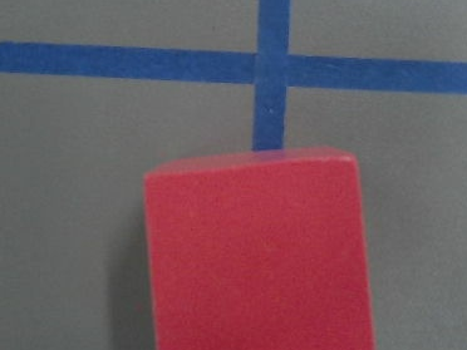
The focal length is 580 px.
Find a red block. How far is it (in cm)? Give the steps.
Pixel: (259, 247)
Edge pixels: (152, 276), (364, 257)
Size in pixels = √((364 - 152)² + (276 - 257)²) = 213 px
Real size ≈ 5.0 cm
Depth = focal length · real size / size in pixels = 580 · 5.0 / 213 = 13.6 cm
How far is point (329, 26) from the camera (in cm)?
18.2
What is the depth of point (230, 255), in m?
0.135
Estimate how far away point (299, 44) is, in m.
0.183
